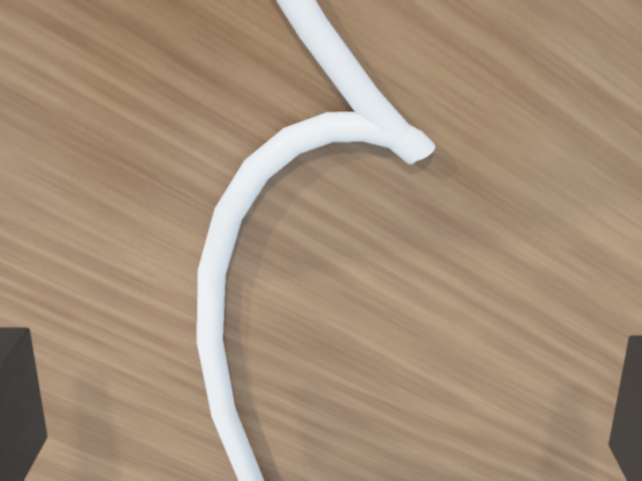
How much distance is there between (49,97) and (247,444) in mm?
98

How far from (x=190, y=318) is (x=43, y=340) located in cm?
3.5

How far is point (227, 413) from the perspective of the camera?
187mm

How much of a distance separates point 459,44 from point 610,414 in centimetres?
11.0

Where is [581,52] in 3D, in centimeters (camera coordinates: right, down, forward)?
(5.1, -3.7, 15.1)

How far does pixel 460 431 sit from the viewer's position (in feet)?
0.66

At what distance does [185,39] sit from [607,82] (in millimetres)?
85

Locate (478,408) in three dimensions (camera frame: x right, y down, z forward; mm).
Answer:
(41, 44, 197)

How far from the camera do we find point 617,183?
166mm

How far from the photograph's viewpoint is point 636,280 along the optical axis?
179 millimetres

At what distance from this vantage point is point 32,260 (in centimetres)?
16.9

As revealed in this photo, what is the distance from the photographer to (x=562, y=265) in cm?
17.6

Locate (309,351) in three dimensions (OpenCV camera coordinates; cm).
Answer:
(-0.3, 2.7, 18.5)

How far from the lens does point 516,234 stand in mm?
171

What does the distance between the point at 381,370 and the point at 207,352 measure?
4.4 cm

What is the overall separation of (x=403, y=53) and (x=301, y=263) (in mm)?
52

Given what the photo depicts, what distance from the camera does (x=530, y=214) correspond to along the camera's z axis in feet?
0.55

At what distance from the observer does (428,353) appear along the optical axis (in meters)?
0.19
